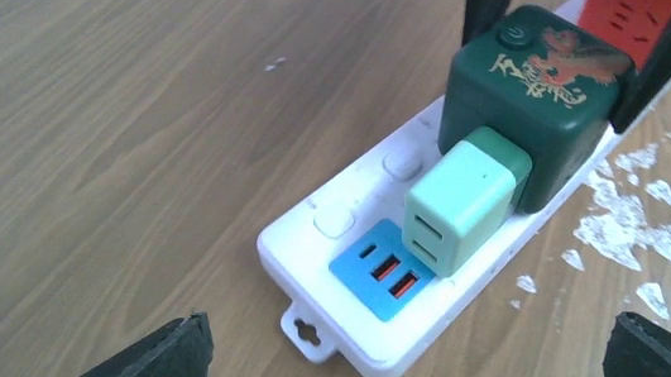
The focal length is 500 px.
Would the power strip have to move rightward in the image to sit directly above or below the pale green plug? Yes
If a gripper meant to grasp the leftmost of the dark green cube at [537, 79] or the power strip in the image slipped onto the other one, which did it end up grasping? The dark green cube
If objects were handed over in order from the top of the image to the bottom, which of the dark green cube at [537, 79] or the power strip would be handed over last? The power strip
If the dark green cube at [537, 79] were pushed directly toward the centre of the photo, which way would it move in the image, right or left? Left
To move the pale green plug off the picture by the shortest route, should it be slid left or right? Right
